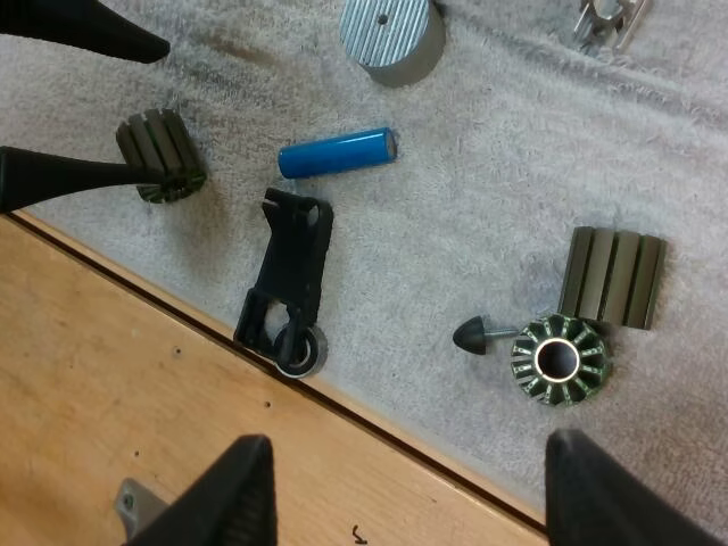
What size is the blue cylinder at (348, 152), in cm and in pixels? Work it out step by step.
Physical size ≈ 6.7 cm
Endpoints: (279, 166), (395, 143)
Size in pixels = √((395 - 279)² + (166 - 143)²) = 118 px
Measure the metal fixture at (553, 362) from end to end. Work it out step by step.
Physical size ≈ 4.1 cm
Endpoints: (514, 375), (606, 345)
Size in pixels = √((606 - 514)² + (375 - 345)²) = 97 px
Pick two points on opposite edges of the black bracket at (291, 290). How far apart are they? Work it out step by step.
Physical size ≈ 9.2 cm
Endpoints: (276, 362), (311, 198)
Size in pixels = √((311 - 276)² + (362 - 198)²) = 168 px
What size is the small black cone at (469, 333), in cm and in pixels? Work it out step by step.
Physical size ≈ 1.6 cm
Endpoints: (469, 320), (469, 352)
Size in pixels = 352 - 320 = 32 px
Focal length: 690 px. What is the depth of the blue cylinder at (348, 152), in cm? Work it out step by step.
Depth = focal length × physical size / size in pixels = 690 × 6.7 / 118 = 39.2 cm
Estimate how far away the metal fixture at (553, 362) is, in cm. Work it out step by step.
Depth = focal length × physical size / size in pixels = 690 × 4.1 / 97 = 29.2 cm
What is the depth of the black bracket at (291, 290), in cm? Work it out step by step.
Depth = focal length × physical size / size in pixels = 690 × 9.2 / 168 = 37.8 cm
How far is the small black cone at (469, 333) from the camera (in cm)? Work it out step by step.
Depth = focal length × physical size / size in pixels = 690 × 1.6 / 32 = 34.5 cm
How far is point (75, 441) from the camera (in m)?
0.446
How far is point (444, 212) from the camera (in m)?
0.363
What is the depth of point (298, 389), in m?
0.389
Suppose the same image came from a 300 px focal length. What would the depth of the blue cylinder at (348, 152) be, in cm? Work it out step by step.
Depth = focal length × physical size / size in pixels = 300 × 6.7 / 118 = 17.0 cm
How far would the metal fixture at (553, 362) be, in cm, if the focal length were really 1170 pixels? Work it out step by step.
Depth = focal length × physical size / size in pixels = 1170 × 4.1 / 97 = 49.5 cm
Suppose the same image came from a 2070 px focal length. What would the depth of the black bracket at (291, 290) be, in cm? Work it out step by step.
Depth = focal length × physical size / size in pixels = 2070 × 9.2 / 168 = 113.4 cm
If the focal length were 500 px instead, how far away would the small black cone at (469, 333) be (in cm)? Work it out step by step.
Depth = focal length × physical size / size in pixels = 500 × 1.6 / 32 = 25.0 cm
